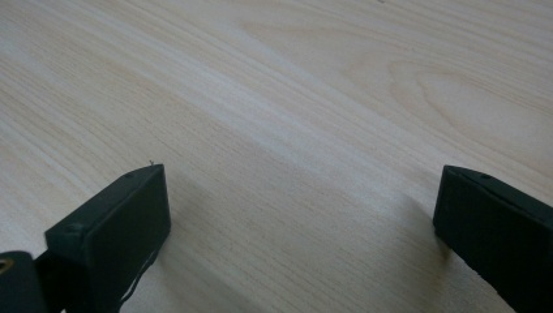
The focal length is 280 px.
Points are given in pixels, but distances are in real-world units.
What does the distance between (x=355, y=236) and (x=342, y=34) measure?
0.327 ft

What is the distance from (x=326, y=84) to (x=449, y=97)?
0.054 m

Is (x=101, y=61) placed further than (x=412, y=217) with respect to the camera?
Yes

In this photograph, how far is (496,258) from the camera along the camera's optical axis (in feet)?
0.216

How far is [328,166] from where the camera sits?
10.8cm

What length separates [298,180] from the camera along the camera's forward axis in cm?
10.6

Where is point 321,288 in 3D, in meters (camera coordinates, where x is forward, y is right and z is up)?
(0.089, 0.014, -0.042)

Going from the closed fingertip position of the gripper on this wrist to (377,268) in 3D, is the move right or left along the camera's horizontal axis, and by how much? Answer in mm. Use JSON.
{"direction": "right", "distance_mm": 24}

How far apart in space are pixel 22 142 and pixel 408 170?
153 millimetres

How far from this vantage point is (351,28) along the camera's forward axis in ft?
0.472

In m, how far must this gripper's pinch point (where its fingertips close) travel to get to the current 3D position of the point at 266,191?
0.016

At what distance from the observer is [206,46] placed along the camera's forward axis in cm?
13.8

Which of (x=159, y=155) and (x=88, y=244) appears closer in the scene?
(x=88, y=244)

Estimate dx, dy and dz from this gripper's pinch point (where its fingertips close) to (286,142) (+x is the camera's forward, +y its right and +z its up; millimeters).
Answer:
(1, -5, 12)

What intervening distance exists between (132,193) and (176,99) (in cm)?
6.6

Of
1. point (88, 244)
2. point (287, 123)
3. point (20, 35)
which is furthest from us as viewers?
point (20, 35)

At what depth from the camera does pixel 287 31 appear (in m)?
0.143

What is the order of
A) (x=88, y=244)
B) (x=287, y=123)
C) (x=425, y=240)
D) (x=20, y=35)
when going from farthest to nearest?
(x=20, y=35) → (x=287, y=123) → (x=425, y=240) → (x=88, y=244)

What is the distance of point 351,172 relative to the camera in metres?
0.107

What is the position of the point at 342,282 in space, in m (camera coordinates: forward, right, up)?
(0.090, 0.021, -0.040)

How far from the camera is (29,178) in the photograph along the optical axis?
0.106 metres

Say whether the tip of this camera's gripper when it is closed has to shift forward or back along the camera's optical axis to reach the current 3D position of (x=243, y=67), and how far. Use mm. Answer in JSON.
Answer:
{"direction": "forward", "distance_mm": 19}

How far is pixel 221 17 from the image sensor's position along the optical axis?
0.148m

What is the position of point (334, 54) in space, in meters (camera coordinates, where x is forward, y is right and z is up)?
(0.136, 0.028, 0.049)

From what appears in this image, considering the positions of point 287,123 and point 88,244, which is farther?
point 287,123

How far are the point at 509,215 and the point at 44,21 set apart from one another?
0.685 feet
